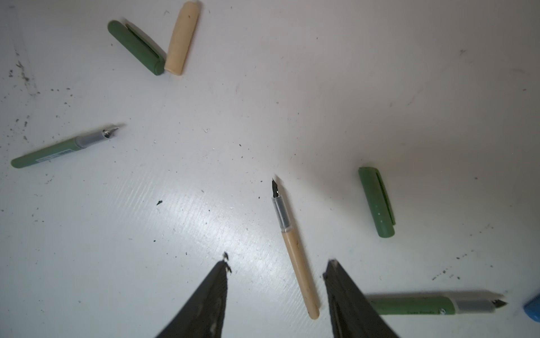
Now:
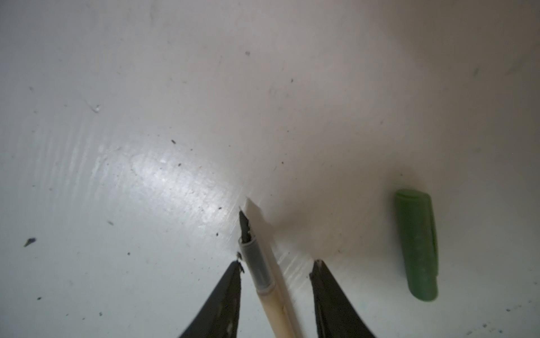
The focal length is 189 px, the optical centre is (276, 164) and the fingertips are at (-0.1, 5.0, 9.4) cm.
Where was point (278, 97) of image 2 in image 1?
[291, 122]
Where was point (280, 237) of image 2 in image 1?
[295, 199]
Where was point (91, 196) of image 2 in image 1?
[195, 175]
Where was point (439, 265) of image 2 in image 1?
[395, 218]
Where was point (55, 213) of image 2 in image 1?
[176, 185]
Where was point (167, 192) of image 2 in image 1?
[234, 172]
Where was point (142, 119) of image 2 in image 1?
[226, 134]
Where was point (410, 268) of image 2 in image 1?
[375, 218]
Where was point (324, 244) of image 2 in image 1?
[321, 204]
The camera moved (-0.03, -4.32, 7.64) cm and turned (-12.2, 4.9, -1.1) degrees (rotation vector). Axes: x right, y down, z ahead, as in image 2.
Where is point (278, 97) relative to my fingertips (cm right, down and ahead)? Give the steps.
In image 1: (291, 122)
Lens distortion: small, but non-square pixels can throw off triangulation
Depth by eye ≈ 8.2 cm
Right of the camera ≈ 0.1 cm
Down from the camera ≈ -2.7 cm
From the fingertips = (right, down, depth) − fingertips = (0.1, -2.7, 8.2) − (-0.1, 5.0, 9.4) = (0.2, -7.7, -1.2) cm
Between the fingers? no
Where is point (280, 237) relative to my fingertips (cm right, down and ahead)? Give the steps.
In image 1: (295, 199)
Lens distortion: small
Without the rotation = (295, 199) rotated by (12.2, -4.9, 1.1) degrees = (278, 158)
Shift in y = 158 − 237 = -79 px
Pixels from centre = 158 − 164 = -6 px
Depth = (focal length × move down − pixels from centre × move ahead) ÷ shift = (189 × (-4.32) − (-6) × 7.64) ÷ (-79) = (-816.48 − (-45.84)) ÷ (-79) = -770.64 ÷ (-79) = 9.8 cm
Right of the camera ≈ 0.2 cm
Down from the camera ≈ 3.5 cm
From the fingertips = (right, down, depth) − fingertips = (0.2, 3.5, 9.8) − (-0.1, 5.0, 9.4) = (0.3, -1.5, 0.4) cm
Between the fingers? maybe
